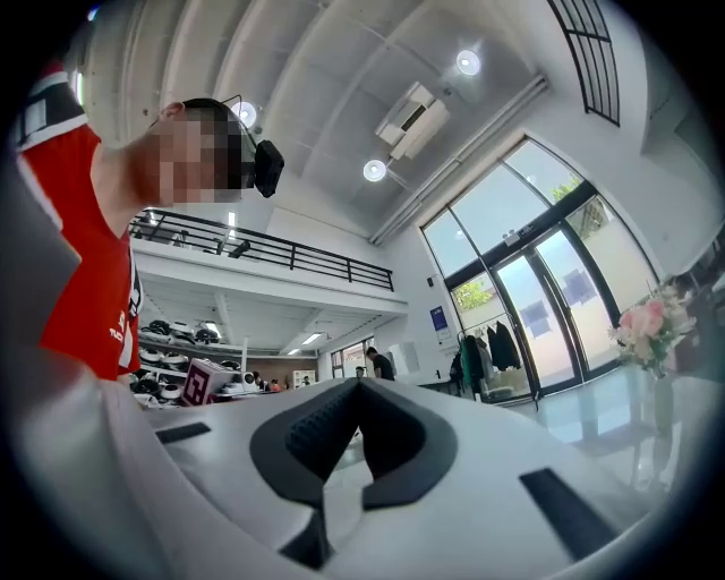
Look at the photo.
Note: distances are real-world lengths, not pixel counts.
Please compute the straight-line distance between the spot at pixel x=348, y=129 and the spot at pixel x=320, y=165.
~3.9 feet.
What's the distance to the spot at pixel x=350, y=329 from the camera position?
~17.8 feet.
How much distance separates the camera from the spot at pixel x=348, y=129?
~10.7 feet.
Along the viewing direction, how far away is the spot at pixel x=320, y=165?
~12.9 feet.
What's the distance between the spot at pixel x=486, y=317 and the spot at pixel x=350, y=329?
~12.6 feet.
